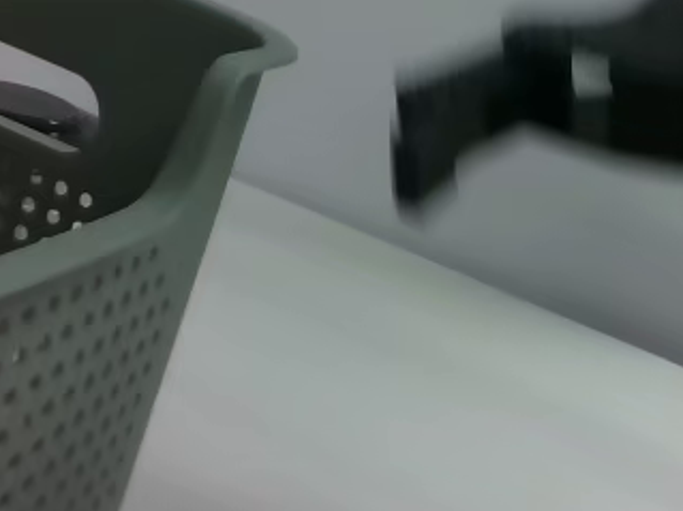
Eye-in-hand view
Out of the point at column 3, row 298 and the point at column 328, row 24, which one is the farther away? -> the point at column 328, row 24
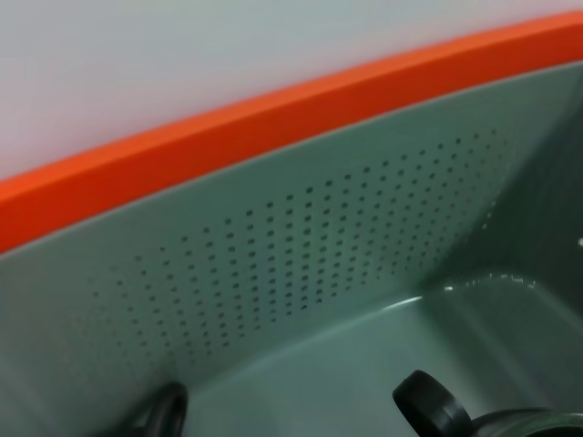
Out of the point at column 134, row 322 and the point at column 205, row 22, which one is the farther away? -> the point at column 134, row 322
